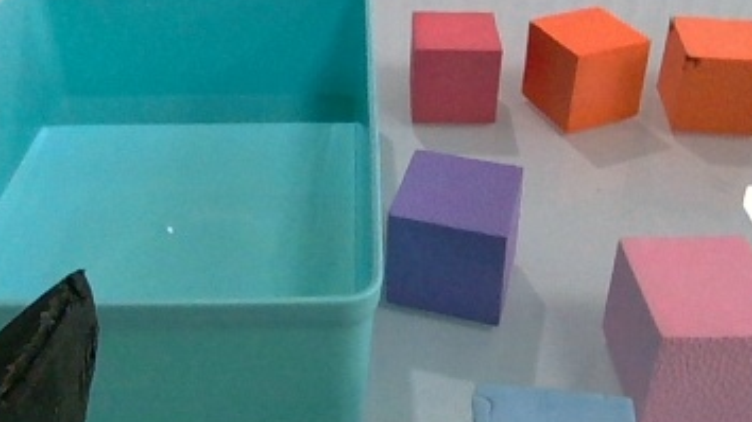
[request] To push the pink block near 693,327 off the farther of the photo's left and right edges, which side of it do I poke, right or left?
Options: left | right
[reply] right
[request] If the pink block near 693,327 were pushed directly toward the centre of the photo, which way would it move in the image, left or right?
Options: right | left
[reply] left
